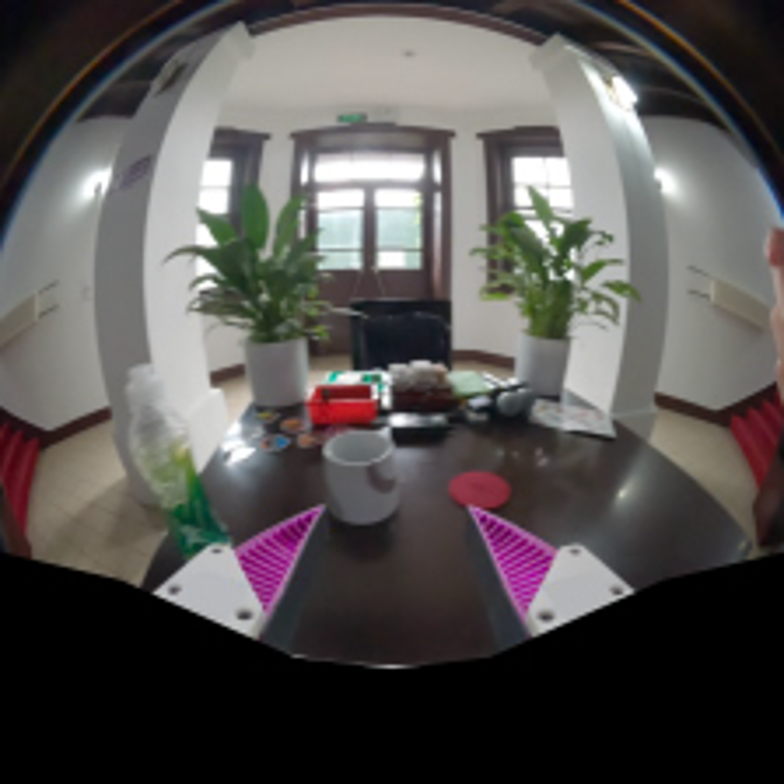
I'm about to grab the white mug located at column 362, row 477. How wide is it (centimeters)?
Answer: It measures about 8.3 centimeters.
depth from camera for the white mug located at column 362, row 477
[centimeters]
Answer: Approximately 33.3 centimeters.
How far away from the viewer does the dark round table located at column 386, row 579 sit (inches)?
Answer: Looks like 10.8 inches.
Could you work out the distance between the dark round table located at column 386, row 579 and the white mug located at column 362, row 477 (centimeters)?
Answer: Around 11.8 centimeters.
